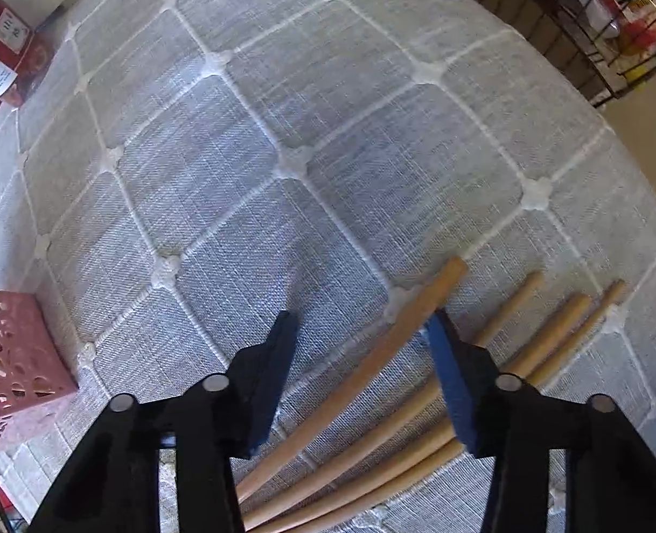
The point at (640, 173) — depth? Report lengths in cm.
10.9
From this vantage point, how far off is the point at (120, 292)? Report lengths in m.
0.135
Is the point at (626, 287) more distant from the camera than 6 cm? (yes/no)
yes
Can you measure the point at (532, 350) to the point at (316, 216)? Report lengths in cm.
10.3
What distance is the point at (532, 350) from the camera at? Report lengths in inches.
4.5
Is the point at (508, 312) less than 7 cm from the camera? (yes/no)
no
